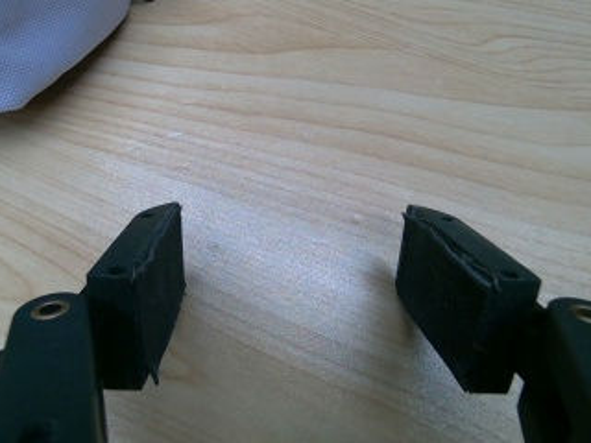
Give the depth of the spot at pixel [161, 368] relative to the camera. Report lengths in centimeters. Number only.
9.4
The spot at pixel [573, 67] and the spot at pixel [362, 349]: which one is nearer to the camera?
spot at pixel [362, 349]
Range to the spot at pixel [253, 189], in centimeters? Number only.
12.2
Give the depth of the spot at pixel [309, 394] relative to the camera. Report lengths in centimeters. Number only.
9.5
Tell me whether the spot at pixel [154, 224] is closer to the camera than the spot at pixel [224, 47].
yes
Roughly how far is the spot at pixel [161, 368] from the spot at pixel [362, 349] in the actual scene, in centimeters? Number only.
5.0
